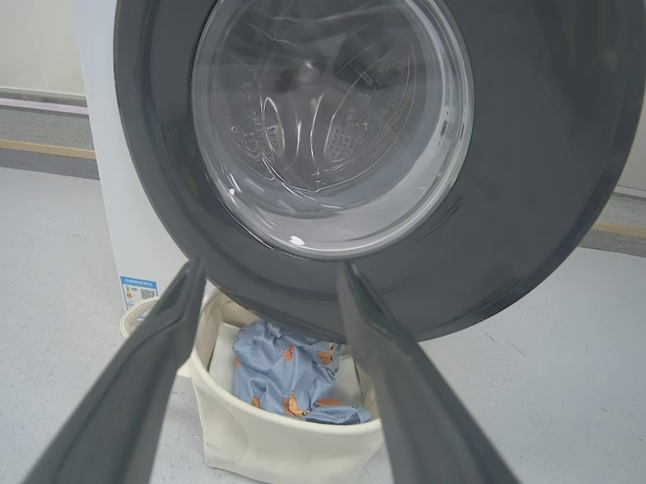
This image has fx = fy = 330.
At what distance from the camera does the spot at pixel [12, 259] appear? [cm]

74 cm

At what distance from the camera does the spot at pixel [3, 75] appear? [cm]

101 cm

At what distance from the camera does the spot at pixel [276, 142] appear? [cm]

48 cm

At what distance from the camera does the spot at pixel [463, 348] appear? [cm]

81 cm

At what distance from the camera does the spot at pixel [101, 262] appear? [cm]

79 cm

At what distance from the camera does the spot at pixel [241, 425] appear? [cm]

39 cm

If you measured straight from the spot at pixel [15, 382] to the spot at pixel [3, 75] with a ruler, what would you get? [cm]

116 cm

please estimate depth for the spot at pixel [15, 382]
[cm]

52 cm

